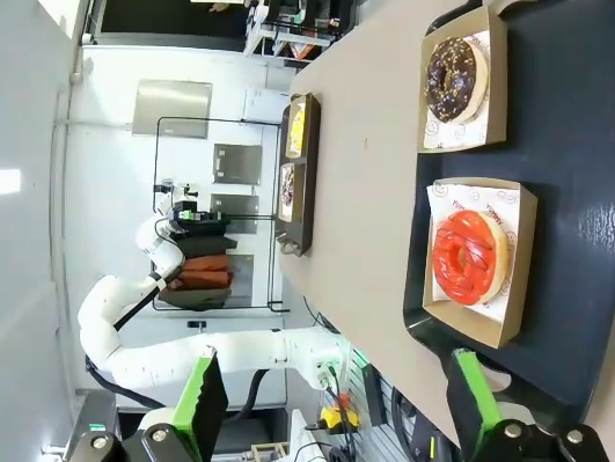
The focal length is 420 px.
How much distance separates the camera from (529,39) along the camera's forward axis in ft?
1.090

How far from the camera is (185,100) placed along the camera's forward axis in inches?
159.82

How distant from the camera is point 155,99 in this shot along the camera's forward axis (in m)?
3.964

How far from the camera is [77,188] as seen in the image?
3.815 m

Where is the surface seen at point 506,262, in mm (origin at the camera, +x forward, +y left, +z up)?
(345, -178, -27)

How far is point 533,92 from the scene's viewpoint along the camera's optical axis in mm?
333

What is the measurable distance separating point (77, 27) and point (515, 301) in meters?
4.493

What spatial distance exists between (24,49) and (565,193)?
3.416 meters

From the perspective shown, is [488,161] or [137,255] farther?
[137,255]

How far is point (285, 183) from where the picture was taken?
3.626ft

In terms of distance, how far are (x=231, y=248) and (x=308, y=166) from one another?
11.639ft

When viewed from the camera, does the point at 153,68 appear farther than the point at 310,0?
Yes

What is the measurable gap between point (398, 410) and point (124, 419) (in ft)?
13.901

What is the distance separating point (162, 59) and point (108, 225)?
178.5cm

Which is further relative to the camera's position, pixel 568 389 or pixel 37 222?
pixel 37 222

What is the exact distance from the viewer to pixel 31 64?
8.546 feet

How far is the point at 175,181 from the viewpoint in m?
4.128

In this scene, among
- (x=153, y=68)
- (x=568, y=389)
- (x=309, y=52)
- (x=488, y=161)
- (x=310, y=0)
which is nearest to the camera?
(x=568, y=389)

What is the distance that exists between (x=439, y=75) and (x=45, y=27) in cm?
357.7

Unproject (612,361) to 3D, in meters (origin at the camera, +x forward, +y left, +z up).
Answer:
(0.247, -0.230, -0.098)

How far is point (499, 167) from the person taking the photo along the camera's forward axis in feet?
1.252

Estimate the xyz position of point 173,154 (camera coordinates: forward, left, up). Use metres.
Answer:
(4.092, 1.373, 0.784)

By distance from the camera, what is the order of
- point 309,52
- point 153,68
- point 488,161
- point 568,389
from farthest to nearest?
1. point 153,68
2. point 309,52
3. point 488,161
4. point 568,389
